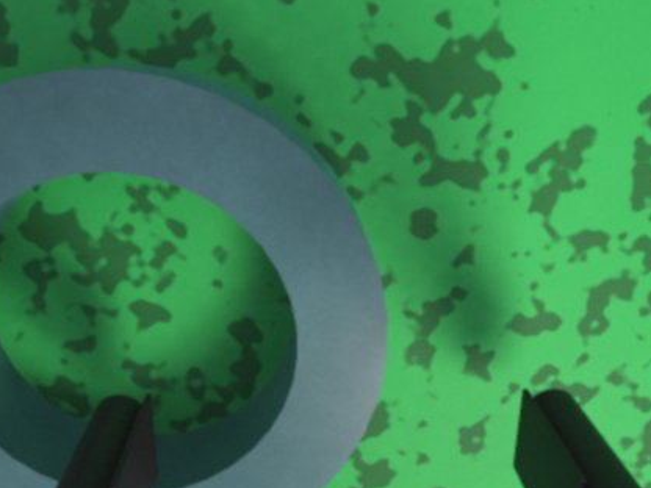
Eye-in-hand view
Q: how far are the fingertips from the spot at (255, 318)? 0.035 metres
